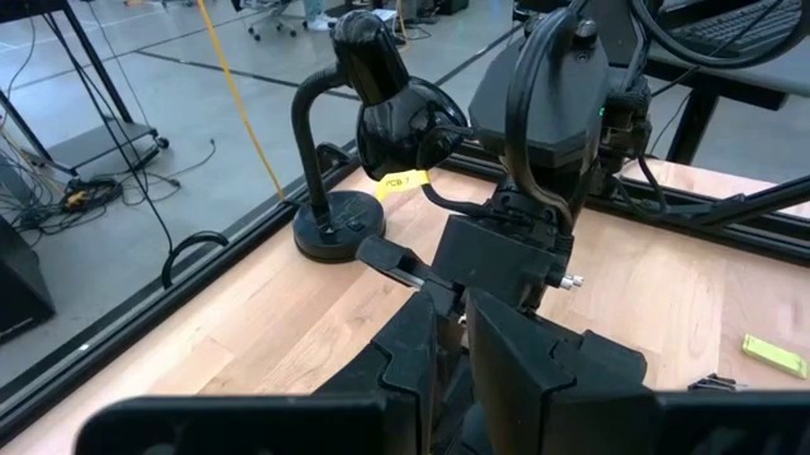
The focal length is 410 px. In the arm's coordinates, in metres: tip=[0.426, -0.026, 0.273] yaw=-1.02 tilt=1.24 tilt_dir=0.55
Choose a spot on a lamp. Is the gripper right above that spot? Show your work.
Lamp: pixel (406, 108)
Going straight down, the gripper lands: below the picture
Error right in the picture ≈ -0.014 m
Error up in the picture ≈ 0.331 m
Picture right, in the arm's axes = (cos(yaw), sin(yaw)) = (cos(-1.02), sin(-1.02)) = (0.523, -0.852)
Picture up, in the arm's axes = (-sin(yaw), cos(yaw)) = (0.852, 0.523)
Move = error right · picture right + error up · picture up = -0.014 · (0.523, -0.852) + 0.331 · (0.852, 0.523) = (0.275, 0.185) m
Target = tip + move = (0.426, -0.026) + (0.275, 0.185) = (0.701, 0.159) m
Distance to move = √(0.275² + 0.185²) = 0.331 m
Lined up (within 0.02 m)? 0.331 ≥ 0.02, so no
